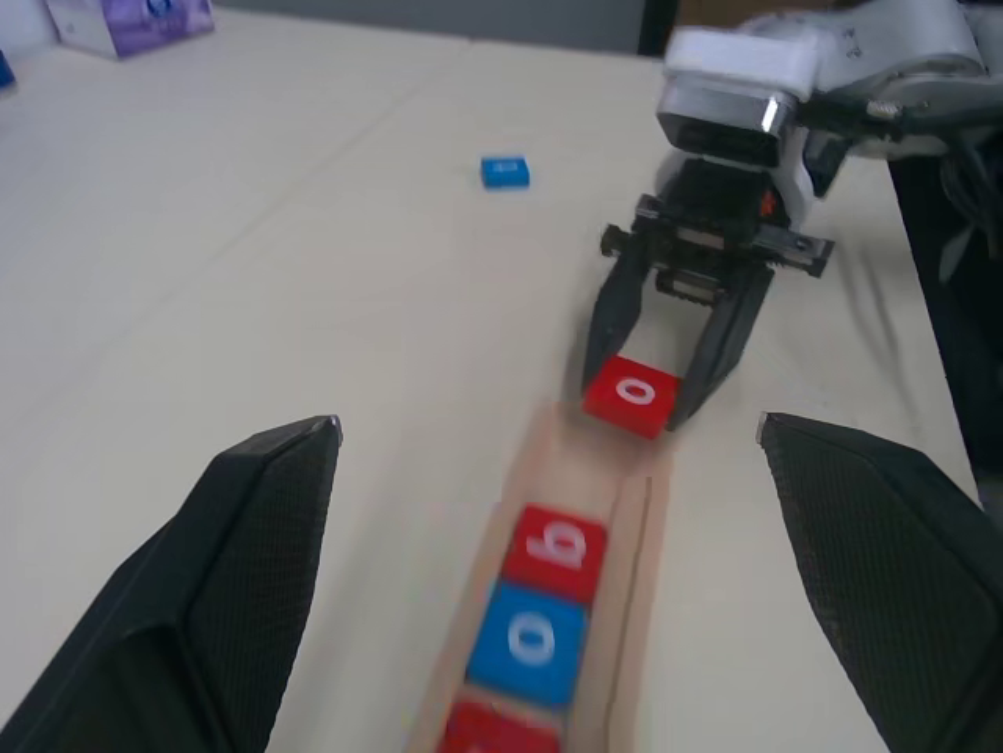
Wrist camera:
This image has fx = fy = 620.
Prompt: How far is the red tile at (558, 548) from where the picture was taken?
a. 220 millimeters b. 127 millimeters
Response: a

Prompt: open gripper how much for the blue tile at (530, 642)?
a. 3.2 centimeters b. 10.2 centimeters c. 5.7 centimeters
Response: a

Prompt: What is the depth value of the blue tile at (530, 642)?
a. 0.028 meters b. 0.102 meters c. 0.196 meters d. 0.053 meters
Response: c

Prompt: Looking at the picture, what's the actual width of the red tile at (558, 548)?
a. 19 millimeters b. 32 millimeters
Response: b

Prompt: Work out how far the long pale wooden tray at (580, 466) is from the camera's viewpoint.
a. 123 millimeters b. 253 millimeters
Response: b

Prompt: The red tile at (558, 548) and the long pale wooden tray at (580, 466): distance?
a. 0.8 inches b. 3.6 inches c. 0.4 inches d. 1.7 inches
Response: d

